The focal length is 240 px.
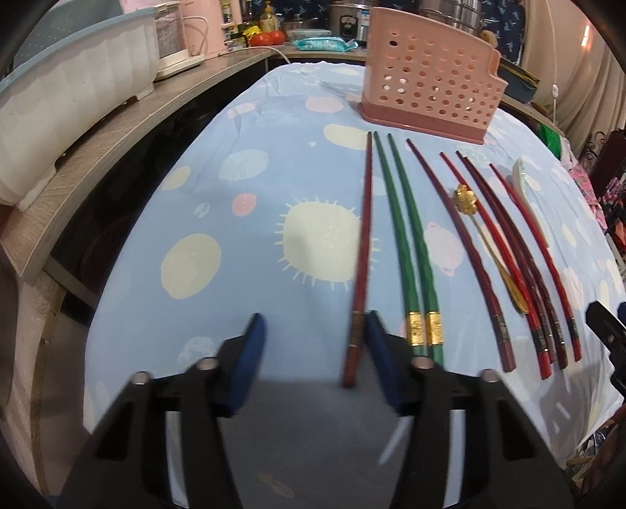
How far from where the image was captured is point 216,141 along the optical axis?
8.95 inches

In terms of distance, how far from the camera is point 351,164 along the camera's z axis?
0.654 feet

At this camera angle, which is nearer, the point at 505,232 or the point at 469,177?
the point at 505,232

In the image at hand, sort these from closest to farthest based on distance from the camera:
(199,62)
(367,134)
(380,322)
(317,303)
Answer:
(380,322), (317,303), (367,134), (199,62)

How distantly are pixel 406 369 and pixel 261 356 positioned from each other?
7.1cm

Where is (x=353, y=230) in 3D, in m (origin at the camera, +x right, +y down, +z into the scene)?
(0.026, -0.016, 0.158)

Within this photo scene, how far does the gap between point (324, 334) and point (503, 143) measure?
392 mm

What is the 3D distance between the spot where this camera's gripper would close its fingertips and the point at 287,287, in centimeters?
2.2

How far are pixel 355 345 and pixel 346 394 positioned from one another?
26 millimetres

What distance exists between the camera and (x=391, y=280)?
13.8 centimetres

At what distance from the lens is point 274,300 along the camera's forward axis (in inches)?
5.14

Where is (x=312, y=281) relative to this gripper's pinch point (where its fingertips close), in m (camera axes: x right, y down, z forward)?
(-0.001, -0.019, 0.007)

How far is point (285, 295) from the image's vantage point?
0.132 metres

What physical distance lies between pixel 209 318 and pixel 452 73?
326 mm

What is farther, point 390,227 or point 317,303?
point 390,227

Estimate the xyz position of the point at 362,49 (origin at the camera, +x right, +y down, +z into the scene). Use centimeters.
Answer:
(16.3, -68.2, 57.7)

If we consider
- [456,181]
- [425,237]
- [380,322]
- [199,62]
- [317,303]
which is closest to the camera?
[380,322]

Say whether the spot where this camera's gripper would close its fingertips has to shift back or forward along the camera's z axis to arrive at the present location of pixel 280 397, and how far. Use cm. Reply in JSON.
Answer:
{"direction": "back", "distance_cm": 2.9}

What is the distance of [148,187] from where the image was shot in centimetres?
50.5

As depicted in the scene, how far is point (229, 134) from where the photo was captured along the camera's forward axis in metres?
0.234

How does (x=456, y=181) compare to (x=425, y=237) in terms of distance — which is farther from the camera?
(x=456, y=181)

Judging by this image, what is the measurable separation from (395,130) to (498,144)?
18.8cm

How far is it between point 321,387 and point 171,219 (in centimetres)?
16.0

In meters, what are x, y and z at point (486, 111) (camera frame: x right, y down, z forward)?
(0.226, -0.187, 0.211)

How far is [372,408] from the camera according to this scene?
0.098 m

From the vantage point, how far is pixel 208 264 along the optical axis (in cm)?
14.2

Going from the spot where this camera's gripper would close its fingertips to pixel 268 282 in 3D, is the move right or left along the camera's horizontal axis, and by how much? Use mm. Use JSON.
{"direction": "left", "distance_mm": 26}
